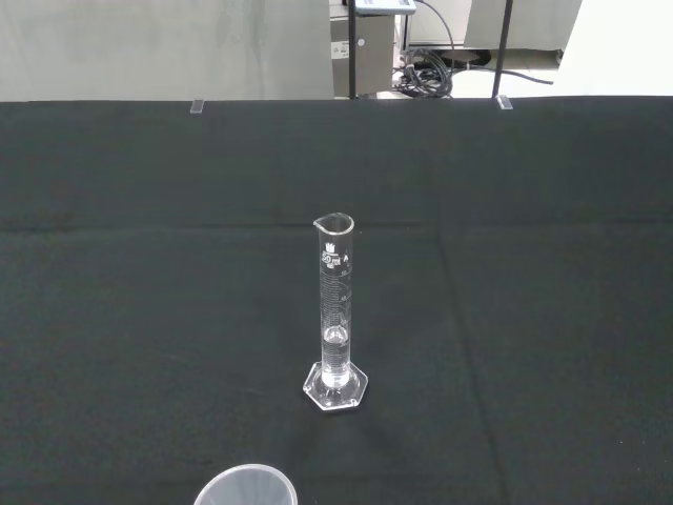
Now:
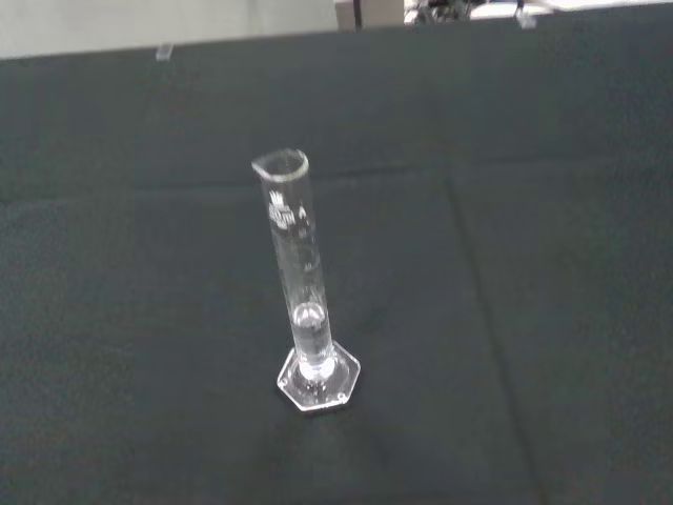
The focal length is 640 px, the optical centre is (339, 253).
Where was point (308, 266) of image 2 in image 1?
[343, 298]
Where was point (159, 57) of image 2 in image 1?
[192, 111]
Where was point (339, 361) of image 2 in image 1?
[351, 374]
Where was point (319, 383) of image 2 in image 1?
[336, 390]
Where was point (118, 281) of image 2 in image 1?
[170, 301]
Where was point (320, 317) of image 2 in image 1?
[344, 337]
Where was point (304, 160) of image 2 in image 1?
[351, 221]
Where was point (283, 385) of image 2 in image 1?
[308, 390]
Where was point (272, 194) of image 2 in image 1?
[327, 244]
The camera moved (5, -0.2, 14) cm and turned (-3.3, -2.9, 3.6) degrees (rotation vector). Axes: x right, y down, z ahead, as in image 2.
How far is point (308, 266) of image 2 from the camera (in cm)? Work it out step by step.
Match in image 1: (343, 298)
Lens distortion: small
Without the rotation = (343, 298) rotated by (3.3, 2.9, -3.6) degrees = (377, 260)
Parallax in x = 377 - 308 = 69 px
Pixels from centre = 377 - 339 = 38 px
Depth = (focal length * move right - pixels from centre * move ahead) / parallax = (640 * 5 - 38 * 14) / 69 = (3200 - 532) / 69 = 2668 / 69 = 38.7 cm
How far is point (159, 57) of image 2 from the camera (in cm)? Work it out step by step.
Match in image 1: (192, 111)
Lens distortion: small
Without the rotation = (192, 111) rotated by (3.3, 2.9, -3.6) degrees = (214, 82)
Parallax in x = 214 - 159 = 55 px
Pixels from centre = 214 - 339 = -125 px
Depth = (focal length * move right - pixels from centre * move ahead) / parallax = (640 * 5 - (-125) * 14) / 55 = (3200 - (-1750)) / 55 = 4950 / 55 = 90.0 cm
